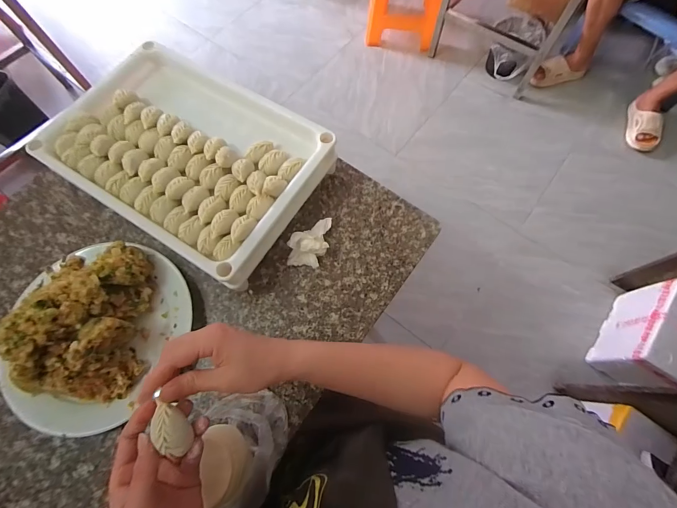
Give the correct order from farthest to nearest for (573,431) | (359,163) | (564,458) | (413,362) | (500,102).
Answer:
(500,102) > (359,163) > (413,362) > (573,431) > (564,458)

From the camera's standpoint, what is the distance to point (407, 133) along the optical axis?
146.9 centimetres

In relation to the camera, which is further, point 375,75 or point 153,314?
point 375,75

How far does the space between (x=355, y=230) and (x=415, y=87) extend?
53.25 inches

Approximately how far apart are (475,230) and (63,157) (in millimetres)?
1256

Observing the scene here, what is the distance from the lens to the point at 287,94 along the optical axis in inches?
60.42

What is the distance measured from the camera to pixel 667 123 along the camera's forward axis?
141.9 cm

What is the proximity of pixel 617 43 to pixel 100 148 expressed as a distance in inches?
89.56

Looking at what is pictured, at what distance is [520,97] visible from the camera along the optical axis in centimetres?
149.3

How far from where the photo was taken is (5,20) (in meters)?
1.337

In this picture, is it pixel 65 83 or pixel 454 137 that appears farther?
pixel 65 83

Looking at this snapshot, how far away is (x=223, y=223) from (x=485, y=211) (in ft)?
3.816

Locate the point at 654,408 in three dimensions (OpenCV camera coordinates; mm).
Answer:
(731, 358, 752)

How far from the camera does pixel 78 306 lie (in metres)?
0.389

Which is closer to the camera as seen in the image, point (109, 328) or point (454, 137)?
point (109, 328)

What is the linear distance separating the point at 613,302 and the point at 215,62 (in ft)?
6.584

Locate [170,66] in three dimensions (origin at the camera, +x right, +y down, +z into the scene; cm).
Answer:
(-27.9, -31.1, 54.0)

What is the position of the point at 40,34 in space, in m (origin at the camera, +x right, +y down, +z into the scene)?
(-0.922, -0.680, 1.006)

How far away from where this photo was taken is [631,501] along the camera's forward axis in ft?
0.545

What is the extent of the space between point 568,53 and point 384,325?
5.238 ft

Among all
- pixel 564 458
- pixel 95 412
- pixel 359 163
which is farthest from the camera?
pixel 359 163

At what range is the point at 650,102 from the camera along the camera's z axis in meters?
1.355

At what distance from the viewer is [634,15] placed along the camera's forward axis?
1.297m
